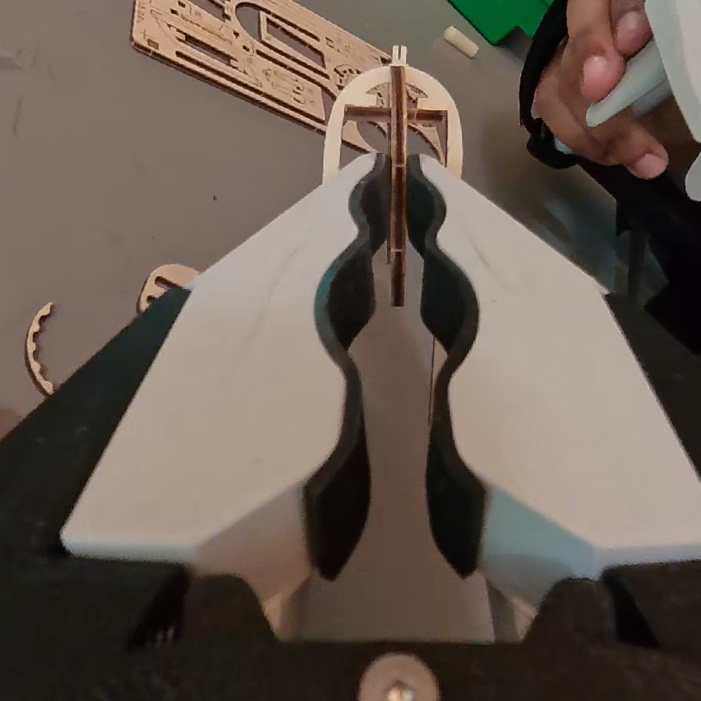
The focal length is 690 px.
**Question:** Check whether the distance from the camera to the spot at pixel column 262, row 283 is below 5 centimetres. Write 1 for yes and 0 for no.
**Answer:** 0

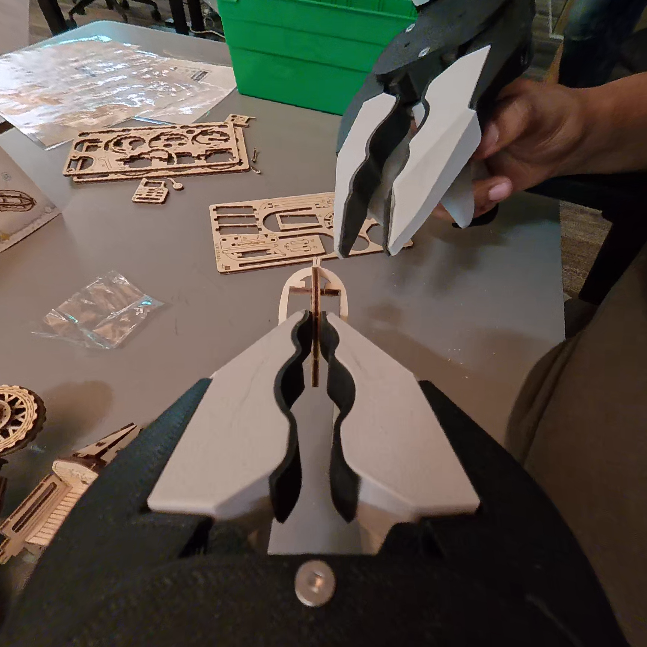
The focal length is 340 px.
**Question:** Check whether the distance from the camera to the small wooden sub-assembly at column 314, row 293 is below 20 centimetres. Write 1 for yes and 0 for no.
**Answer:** 1

